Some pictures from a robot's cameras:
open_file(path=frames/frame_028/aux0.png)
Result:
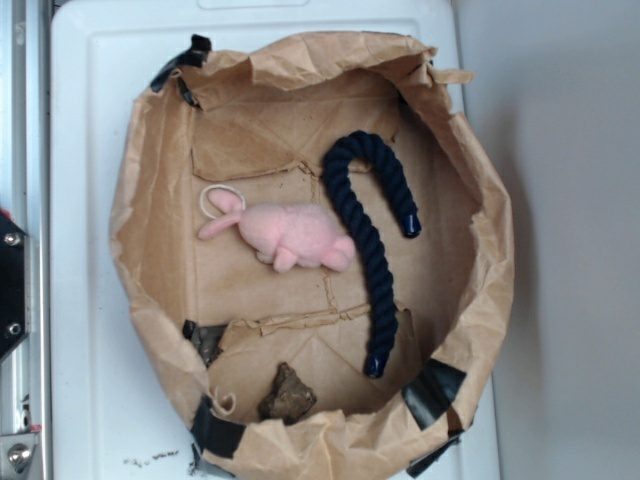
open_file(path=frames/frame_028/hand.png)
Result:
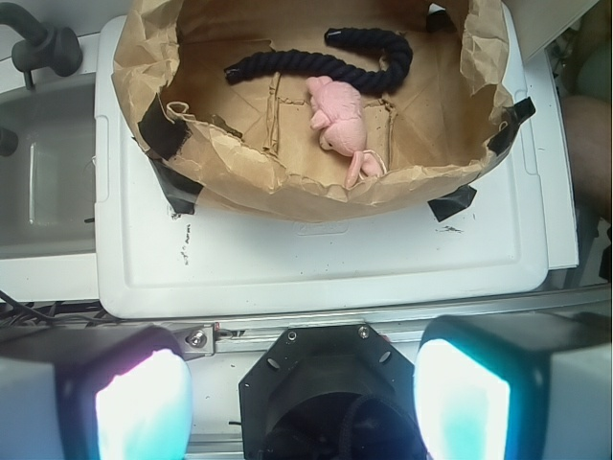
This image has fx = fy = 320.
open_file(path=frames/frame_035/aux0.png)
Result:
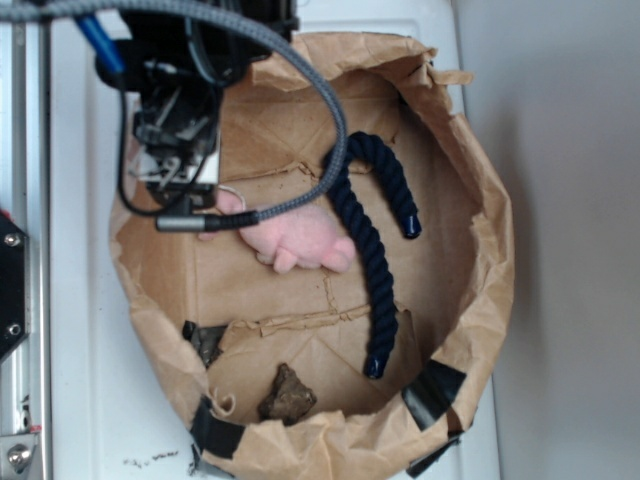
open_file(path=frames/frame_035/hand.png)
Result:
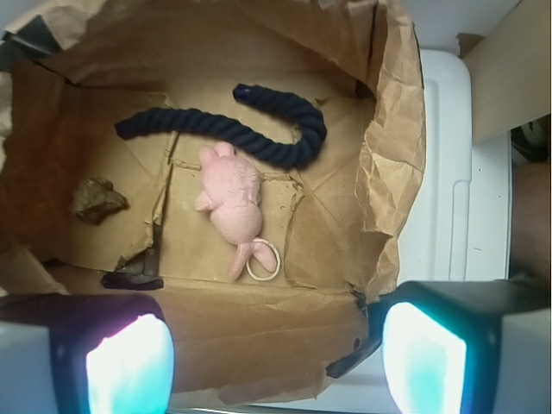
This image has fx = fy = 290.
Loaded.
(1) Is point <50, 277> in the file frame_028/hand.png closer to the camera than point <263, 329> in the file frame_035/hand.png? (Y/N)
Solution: N
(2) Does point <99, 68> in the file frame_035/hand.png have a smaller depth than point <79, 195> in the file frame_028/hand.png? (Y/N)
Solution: Y
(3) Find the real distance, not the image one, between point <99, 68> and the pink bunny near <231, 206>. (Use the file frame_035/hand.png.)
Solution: 6 in
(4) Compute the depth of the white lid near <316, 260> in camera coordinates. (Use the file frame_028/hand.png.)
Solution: 11 in
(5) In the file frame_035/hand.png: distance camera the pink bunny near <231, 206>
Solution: 8 in
